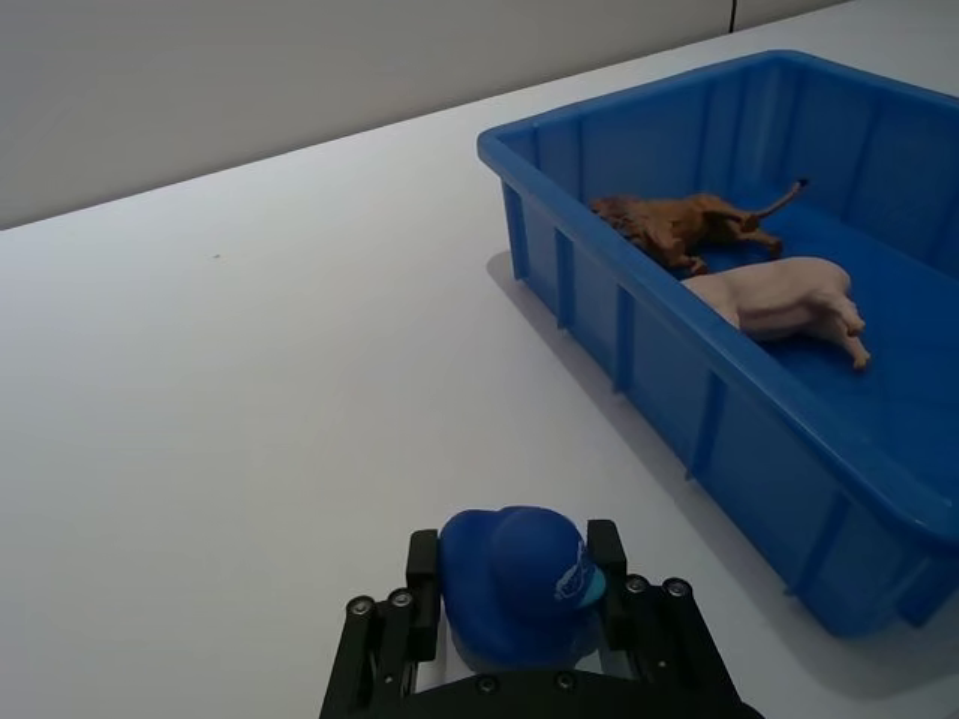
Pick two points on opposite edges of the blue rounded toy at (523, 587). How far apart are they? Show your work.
Real span ~ 4.2 cm
Opposite edges: (445, 592), (608, 583)
Apparent span = sqrt((608 - 445)**2 + (592 - 583)**2) = 163 px
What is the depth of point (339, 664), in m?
0.13
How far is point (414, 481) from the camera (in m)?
0.21
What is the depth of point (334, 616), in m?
0.18
